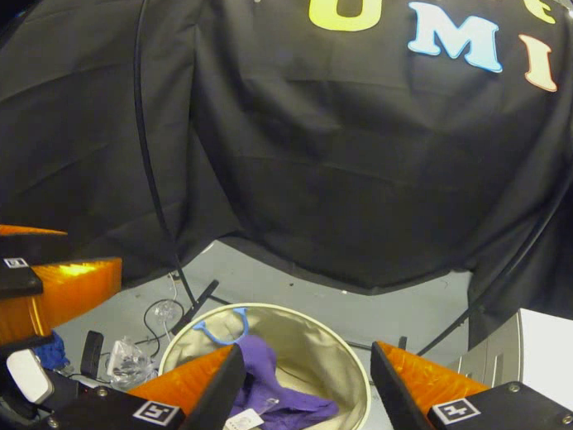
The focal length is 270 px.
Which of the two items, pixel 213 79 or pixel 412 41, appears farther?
pixel 213 79

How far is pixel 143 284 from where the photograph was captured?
3.624ft

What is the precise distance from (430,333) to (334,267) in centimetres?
57.7

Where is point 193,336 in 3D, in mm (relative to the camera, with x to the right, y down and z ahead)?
(-180, 252, 427)

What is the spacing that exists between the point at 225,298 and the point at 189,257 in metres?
0.323

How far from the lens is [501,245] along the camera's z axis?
37.39 inches

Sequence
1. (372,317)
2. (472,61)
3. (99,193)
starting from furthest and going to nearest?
(372,317) > (99,193) > (472,61)

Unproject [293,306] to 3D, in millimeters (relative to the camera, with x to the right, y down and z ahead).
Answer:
(24, 445, 1078)

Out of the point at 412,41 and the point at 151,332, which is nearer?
the point at 412,41

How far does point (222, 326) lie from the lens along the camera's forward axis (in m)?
0.468

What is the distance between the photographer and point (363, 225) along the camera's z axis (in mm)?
1063

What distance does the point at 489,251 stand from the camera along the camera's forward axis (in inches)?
39.81

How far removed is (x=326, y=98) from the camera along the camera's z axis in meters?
0.847

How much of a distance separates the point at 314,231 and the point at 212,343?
0.789m

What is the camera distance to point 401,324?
957 millimetres

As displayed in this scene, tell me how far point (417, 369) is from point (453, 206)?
3.331ft

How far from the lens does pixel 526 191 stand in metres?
0.771
